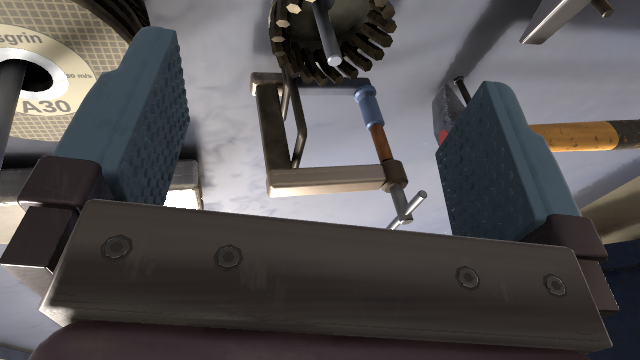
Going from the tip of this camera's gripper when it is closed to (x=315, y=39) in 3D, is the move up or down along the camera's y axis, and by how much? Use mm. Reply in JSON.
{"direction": "up", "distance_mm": 63}

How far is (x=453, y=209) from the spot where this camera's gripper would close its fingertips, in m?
0.057

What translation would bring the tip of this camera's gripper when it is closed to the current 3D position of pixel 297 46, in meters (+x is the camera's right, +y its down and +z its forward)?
(-0.016, -0.054, 0.097)

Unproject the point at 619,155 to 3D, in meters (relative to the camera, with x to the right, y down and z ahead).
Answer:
(0.467, -0.038, 0.580)

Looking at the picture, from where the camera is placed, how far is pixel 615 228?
1.138m

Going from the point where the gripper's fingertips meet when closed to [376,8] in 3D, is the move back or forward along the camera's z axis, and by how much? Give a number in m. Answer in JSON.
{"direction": "forward", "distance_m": 0.078}

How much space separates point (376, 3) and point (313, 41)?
0.062 metres

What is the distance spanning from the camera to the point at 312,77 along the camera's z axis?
224 millimetres

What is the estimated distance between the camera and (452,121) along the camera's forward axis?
313mm

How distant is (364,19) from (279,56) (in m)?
0.061

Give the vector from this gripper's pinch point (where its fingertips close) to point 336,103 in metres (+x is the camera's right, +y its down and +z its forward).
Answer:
(0.013, -0.043, 0.212)

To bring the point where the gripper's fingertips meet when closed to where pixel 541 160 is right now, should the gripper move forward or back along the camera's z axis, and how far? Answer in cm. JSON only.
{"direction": "back", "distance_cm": 2.8}

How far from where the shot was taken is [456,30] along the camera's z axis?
0.292 meters

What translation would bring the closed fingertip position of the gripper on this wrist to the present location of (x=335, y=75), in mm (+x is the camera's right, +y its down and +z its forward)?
(7, -37, 99)

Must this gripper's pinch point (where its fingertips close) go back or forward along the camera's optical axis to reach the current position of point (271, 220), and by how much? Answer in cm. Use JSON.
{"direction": "back", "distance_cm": 6.0}

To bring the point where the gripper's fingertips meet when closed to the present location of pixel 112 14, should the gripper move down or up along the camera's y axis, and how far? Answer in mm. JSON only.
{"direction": "up", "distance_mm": 51}

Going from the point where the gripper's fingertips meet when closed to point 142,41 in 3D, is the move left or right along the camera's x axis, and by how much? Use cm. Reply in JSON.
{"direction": "left", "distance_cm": 5.0}

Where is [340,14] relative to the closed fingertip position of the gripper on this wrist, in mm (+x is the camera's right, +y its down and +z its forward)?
(10, -74, 99)

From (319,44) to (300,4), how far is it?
2.39 inches

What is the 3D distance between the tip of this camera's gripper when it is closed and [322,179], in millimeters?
110
